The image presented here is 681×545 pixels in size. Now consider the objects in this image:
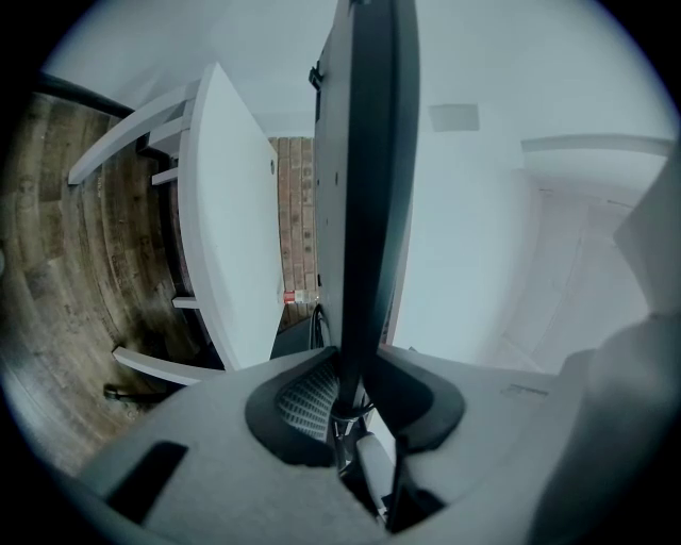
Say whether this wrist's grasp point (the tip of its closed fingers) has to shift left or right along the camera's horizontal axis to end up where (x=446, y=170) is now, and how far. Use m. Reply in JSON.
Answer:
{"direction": "right", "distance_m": 0.555}

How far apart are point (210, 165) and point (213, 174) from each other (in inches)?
0.73

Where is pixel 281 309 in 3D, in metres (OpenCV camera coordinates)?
(-0.331, 0.202, 0.819)

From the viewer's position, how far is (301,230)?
854 mm

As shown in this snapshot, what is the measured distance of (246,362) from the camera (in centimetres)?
36.2

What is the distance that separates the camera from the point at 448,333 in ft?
3.814

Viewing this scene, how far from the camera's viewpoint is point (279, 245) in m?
0.847

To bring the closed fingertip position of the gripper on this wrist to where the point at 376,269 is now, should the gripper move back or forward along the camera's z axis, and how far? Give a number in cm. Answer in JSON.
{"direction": "back", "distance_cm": 5.1}

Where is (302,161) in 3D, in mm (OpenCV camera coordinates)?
(-213, -582, 735)

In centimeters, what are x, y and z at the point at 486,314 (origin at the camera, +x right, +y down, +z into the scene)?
(136.1, 40.8, 119.7)

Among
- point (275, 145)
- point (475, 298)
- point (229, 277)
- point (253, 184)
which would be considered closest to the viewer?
point (229, 277)

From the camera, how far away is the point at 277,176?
0.733 m

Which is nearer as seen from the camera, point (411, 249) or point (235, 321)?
point (235, 321)

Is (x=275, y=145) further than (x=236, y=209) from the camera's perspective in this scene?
Yes

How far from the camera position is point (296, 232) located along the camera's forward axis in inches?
33.52

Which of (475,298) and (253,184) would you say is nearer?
(253,184)

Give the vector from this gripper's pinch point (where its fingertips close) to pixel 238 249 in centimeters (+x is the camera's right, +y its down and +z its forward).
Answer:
(-28.0, -11.1, 26.4)

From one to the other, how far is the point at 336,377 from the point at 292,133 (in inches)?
39.08

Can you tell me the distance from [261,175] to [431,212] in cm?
83.5

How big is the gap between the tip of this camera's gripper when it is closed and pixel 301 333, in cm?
74.5

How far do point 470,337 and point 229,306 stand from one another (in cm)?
189.2

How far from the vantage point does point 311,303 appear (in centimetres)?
100.3

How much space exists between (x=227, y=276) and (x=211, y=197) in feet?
0.553

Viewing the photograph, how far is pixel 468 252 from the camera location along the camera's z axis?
90.6 cm

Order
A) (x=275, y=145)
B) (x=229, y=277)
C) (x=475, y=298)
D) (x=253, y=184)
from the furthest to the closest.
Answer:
(x=475, y=298) > (x=275, y=145) > (x=253, y=184) > (x=229, y=277)

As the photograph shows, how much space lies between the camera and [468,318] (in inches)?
45.31

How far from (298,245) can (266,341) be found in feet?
1.737
